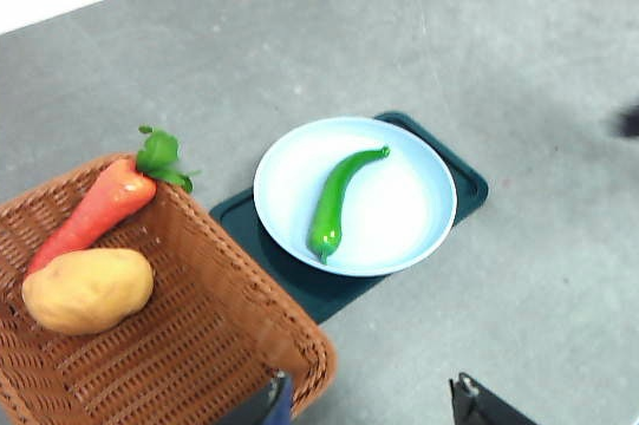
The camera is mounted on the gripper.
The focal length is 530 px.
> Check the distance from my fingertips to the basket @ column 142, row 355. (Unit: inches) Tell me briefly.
Around 14.1 inches to the basket @ column 142, row 355.
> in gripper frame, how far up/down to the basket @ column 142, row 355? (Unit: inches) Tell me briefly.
Go 5.4 inches down.
